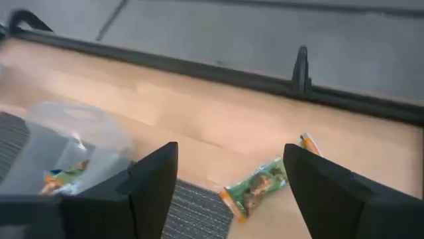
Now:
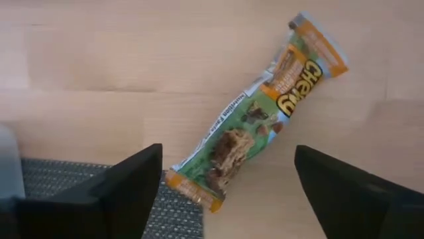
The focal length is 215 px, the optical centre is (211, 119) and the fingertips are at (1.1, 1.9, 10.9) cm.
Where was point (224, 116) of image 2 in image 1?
[261, 168]
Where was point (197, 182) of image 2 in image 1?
[236, 199]
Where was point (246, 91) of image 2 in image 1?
[274, 159]
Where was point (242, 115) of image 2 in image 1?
[270, 169]
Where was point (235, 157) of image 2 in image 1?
[262, 189]
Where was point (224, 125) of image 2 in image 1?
[260, 172]
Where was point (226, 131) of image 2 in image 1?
[260, 175]
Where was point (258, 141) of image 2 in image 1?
[275, 184]
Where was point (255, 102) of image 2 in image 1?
[278, 165]
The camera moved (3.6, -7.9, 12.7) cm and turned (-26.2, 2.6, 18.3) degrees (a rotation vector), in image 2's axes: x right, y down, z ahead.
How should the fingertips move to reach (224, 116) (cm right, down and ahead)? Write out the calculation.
Match in image 1: (261, 168)
Lens distortion: small
Corrected for the turn = (261, 168) rotated by (26.2, -2.6, -18.3) degrees = (249, 53)
Disparity in y = 53 - 116 = -63 px
Pixels from centre = 53 - 119 = -66 px
Depth = (focal length · move down - pixels from centre · move ahead) / disparity = (215 · (-7.9) - (-66) · 12.7) / (-63) = (-1698.5 - (-838.2)) / (-63) = -860.3 / (-63) = 13.7 cm
Right of the camera = (x - centre x) · depth / focal length = (224 - 211) · 13.7 / 215 = 0.8 cm
Down from the camera = (y - centre y) · depth / focal length = (116 - 119) · 13.7 / 215 = -0.2 cm
From the fingertips = (right, down, depth) - fingertips = (0.8, -0.2, 13.7) - (1.1, 1.9, 10.9) = (-0.3, -2.1, 2.8) cm
Between the fingers? no
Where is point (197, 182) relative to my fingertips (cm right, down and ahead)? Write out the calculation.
Match in image 1: (236, 199)
Lens distortion: small
Corrected for the turn = (236, 199) rotated by (26.2, -2.6, -18.3) degrees = (232, 89)
Disparity in y = 89 - 182 = -93 px
Pixels from centre = 89 - 119 = -30 px
Depth = (focal length · move down - pixels from centre · move ahead) / disparity = (215 · (-7.9) - (-30) · 12.7) / (-93) = (-1698.5 - (-381)) / (-93) = -1317.5 / (-93) = 14.2 cm
Right of the camera = (x - centre x) · depth / focal length = (197 - 211) · 14.2 / 215 = -0.9 cm
Down from the camera = (y - centre y) · depth / focal length = (182 - 119) · 14.2 / 215 = 4.2 cm
From the fingertips = (right, down, depth) - fingertips = (-0.9, 4.2, 14.2) - (1.1, 1.9, 10.9) = (-2.0, 2.3, 3.3) cm
Between the fingers? no
